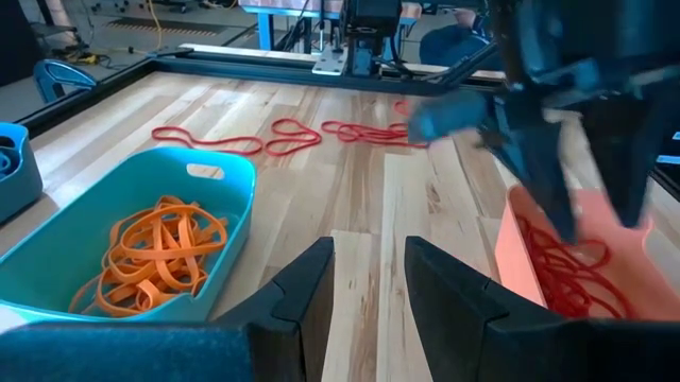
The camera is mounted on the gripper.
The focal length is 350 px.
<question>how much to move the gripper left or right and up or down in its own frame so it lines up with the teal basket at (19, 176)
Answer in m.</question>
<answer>Left by 0.28 meters, down by 0.03 meters.</answer>
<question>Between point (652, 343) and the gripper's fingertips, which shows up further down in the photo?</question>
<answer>Point (652, 343).</answer>
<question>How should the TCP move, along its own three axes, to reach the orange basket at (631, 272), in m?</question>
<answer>Right by 0.20 meters, down by 0.08 meters, forward by 0.12 meters.</answer>
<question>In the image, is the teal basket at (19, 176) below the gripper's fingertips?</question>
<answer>Nope.</answer>
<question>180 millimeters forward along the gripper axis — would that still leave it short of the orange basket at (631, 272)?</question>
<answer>Nope.</answer>
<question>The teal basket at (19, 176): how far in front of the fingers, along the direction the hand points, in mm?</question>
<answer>~173 millimeters.</answer>
